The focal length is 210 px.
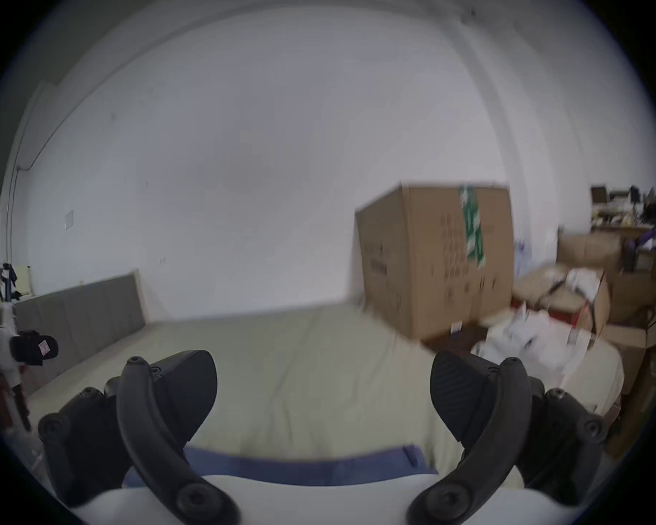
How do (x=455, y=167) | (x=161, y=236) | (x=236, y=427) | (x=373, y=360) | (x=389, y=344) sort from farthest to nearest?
(x=455, y=167)
(x=161, y=236)
(x=389, y=344)
(x=373, y=360)
(x=236, y=427)

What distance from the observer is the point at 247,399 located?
417mm

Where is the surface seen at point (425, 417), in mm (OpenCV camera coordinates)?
(199, 313, 308)

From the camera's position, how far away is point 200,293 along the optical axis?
1.102 metres

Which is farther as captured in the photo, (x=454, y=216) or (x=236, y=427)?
(x=454, y=216)

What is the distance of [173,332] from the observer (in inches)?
33.44

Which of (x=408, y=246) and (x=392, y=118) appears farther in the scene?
(x=392, y=118)

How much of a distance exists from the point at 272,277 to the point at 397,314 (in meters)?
0.724

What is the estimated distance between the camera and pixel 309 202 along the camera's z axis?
3.679 ft

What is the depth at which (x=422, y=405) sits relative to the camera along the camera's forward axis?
1.127 feet

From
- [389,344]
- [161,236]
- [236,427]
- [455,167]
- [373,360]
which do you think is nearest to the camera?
[236,427]

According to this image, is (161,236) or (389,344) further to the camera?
(161,236)

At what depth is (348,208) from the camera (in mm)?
1150

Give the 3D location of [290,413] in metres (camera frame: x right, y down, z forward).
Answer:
(-0.081, 0.337, 0.375)

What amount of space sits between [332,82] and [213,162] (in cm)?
94.3

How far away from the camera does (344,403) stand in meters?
0.396

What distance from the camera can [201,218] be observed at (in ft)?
3.466

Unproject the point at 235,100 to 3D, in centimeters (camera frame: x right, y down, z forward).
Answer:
(-59.9, -105.9, 97.5)

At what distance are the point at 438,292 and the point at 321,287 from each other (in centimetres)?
70.3

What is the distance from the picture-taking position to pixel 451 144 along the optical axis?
3.811ft

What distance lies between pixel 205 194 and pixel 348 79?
1219 mm

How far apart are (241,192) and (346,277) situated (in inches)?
31.17

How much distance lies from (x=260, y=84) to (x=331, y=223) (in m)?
1.082
